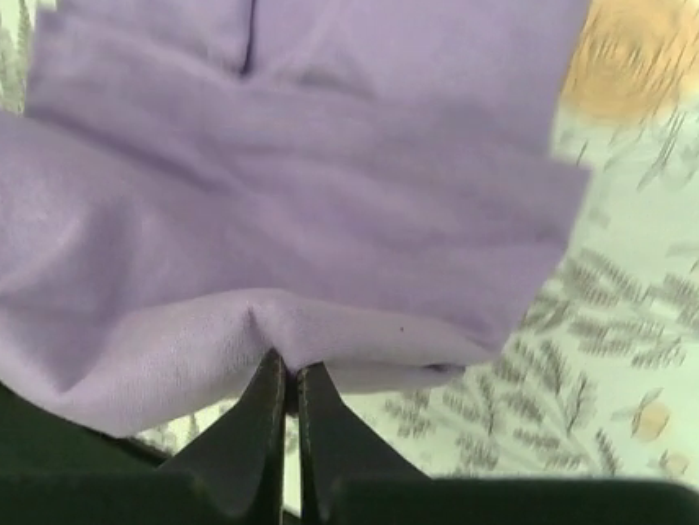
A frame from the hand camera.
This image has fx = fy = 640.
Please report the distance between the lens and pixel [177, 375].
=> The depth is 149 mm.
what is distance of pixel [5, 458] to the camera
=> Depth: 425 mm.
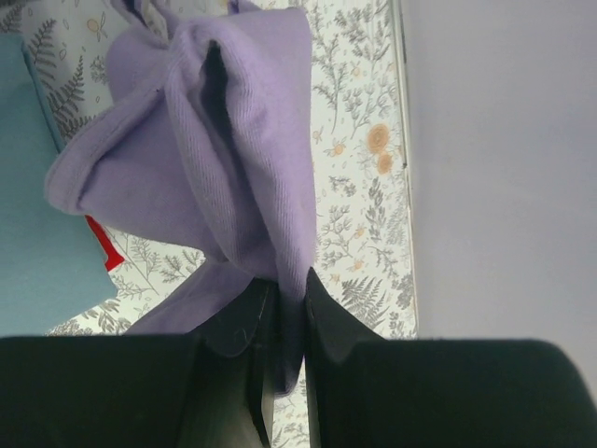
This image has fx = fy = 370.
Please report the distance between the lens and pixel [286, 244].
=> The depth is 122 mm.
what is distance of pixel [65, 198] to the camera
=> Depth: 137 mm.
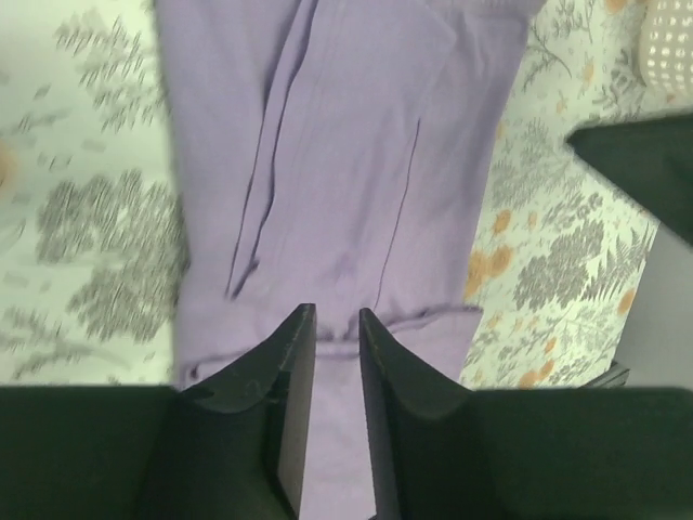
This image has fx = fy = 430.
Please report the distance between the lens and pixel [515, 37].
=> The depth is 299 mm.
what is distance of pixel [595, 100] to the camera
=> Depth: 377 mm.
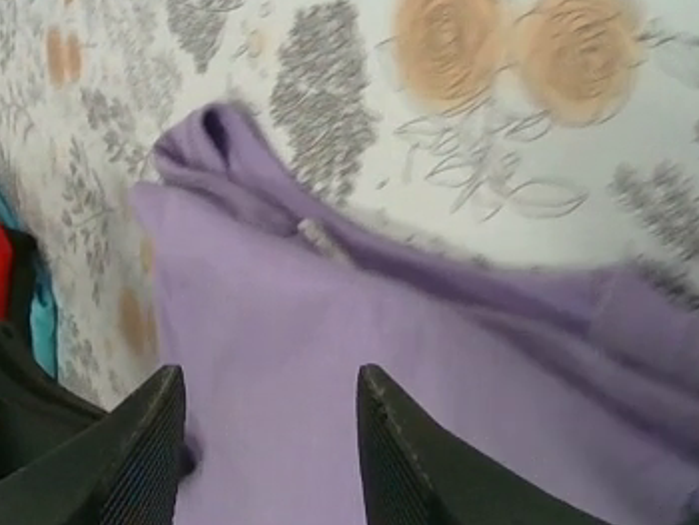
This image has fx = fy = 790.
Please report the distance between the lens and pixel [648, 54].
=> The depth is 156 mm.
what is distance of pixel [230, 172] to the camera
=> Depth: 302 mm.
